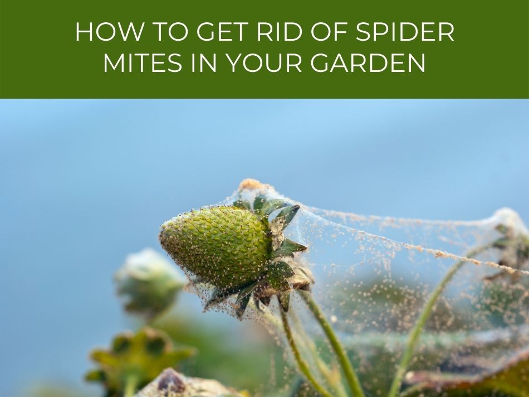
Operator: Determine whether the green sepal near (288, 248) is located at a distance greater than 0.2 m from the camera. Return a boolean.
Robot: false
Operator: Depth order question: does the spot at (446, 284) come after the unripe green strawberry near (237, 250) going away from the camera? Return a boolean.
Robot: true
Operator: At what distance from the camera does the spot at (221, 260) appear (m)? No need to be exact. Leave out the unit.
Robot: 0.14
